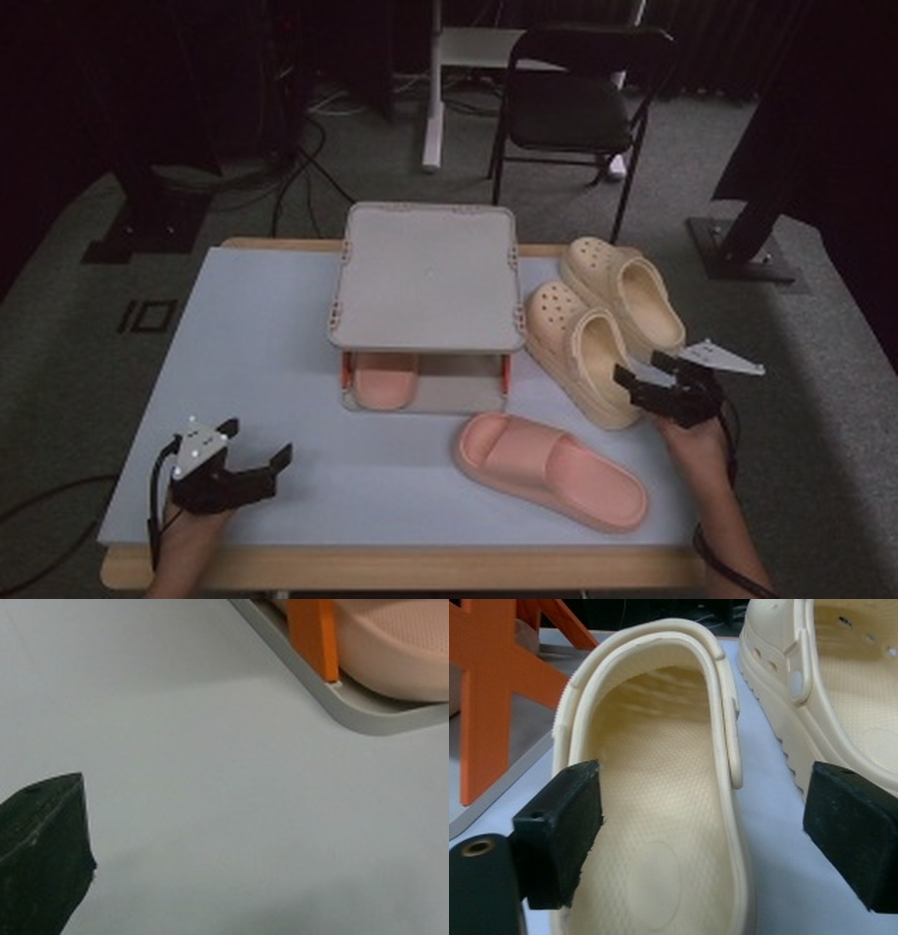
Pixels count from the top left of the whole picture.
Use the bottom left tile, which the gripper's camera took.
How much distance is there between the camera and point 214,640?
25.7 centimetres

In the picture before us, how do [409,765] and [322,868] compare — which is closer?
[322,868]

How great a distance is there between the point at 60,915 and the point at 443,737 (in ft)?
0.620

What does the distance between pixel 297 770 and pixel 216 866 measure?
0.193ft

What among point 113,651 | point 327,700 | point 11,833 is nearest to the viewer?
point 11,833

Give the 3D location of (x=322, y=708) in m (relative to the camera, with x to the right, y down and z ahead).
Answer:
(0.048, -0.029, 0.218)

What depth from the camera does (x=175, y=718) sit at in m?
0.205

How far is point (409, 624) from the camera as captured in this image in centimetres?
20.7

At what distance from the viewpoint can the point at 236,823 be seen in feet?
0.537

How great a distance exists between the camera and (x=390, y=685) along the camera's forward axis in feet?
0.673

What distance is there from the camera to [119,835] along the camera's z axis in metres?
0.157

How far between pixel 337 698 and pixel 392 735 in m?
0.032

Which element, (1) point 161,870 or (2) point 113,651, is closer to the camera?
(1) point 161,870

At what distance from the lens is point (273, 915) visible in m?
0.138

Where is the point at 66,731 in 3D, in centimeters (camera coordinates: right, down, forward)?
(-6.7, -1.5, 19.4)

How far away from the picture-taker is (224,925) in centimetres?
13.5

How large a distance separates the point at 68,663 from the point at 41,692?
2.6 centimetres

